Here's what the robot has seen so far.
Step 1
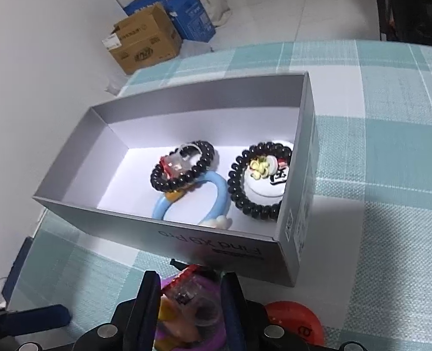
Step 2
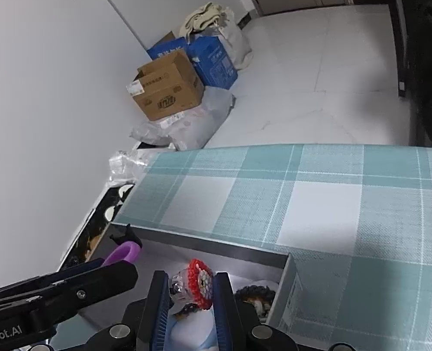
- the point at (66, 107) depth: 92.6 centimeters
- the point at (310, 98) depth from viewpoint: 106.2 centimeters
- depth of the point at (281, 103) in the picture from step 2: 112.2 centimeters
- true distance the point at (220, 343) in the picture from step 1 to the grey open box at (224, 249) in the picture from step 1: 5.5 centimeters
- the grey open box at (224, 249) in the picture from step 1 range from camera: 10.7 centimeters
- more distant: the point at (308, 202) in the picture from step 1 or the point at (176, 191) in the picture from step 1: the point at (176, 191) in the picture from step 1
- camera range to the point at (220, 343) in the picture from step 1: 11.6 centimeters
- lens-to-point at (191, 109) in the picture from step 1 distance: 18.4 centimeters
